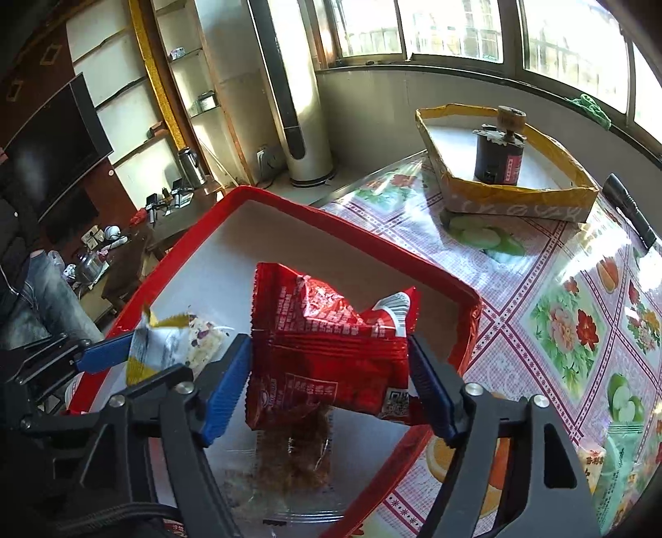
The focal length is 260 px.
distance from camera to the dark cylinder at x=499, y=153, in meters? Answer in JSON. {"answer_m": 0.204}
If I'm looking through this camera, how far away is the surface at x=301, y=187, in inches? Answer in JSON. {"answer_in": 74.5}
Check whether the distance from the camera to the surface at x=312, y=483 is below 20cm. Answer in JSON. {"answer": true}
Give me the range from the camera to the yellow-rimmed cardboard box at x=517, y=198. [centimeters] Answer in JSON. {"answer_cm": 17.1}
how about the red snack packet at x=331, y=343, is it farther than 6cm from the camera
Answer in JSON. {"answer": true}
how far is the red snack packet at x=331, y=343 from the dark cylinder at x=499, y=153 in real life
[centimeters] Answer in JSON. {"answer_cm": 26.1}
